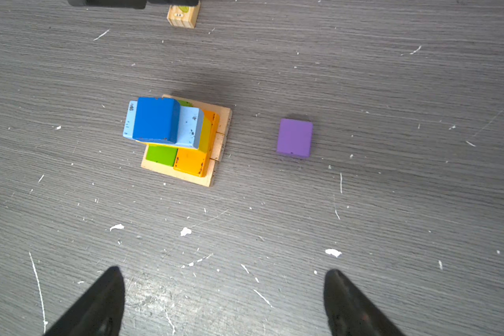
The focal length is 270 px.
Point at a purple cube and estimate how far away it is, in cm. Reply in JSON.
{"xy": [296, 130], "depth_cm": 24.4}
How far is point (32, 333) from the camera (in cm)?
27.6
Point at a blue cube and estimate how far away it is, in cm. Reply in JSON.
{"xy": [157, 122], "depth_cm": 19.4}
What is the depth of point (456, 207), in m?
0.220
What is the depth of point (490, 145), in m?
0.223
